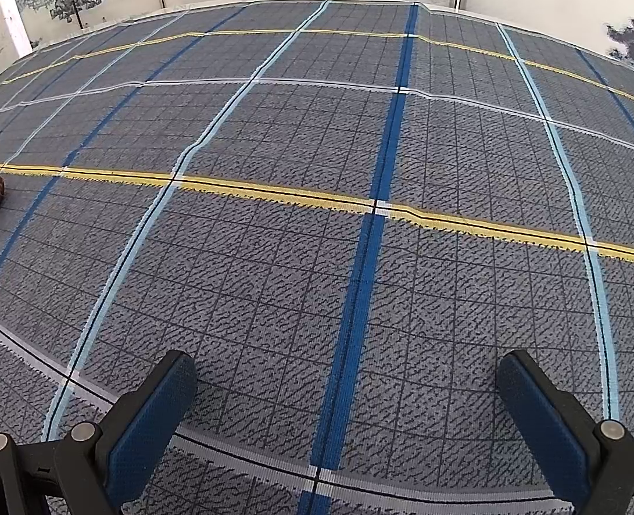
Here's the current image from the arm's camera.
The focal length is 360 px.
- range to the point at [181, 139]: 19.3 cm
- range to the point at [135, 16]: 43.8 cm
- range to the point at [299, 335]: 12.0 cm
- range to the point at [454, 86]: 21.2 cm
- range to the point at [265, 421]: 10.4 cm
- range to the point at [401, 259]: 13.5 cm
